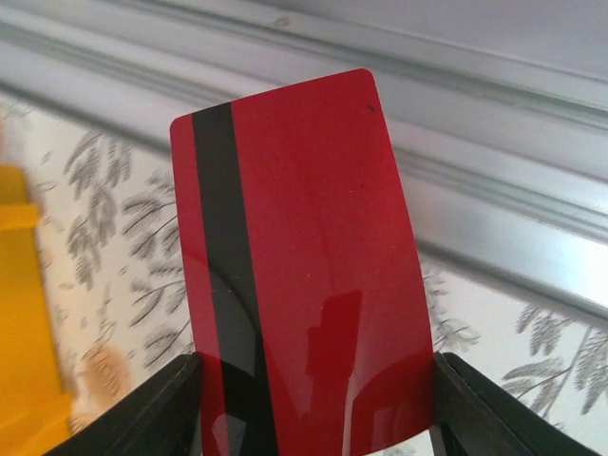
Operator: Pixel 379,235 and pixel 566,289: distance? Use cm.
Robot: 8.1 cm
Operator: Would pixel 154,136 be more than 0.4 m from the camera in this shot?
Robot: no
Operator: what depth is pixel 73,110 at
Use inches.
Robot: 7.8 in
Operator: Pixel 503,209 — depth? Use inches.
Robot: 5.3 in
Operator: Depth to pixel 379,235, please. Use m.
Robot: 0.092 m
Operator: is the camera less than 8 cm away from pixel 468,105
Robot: no
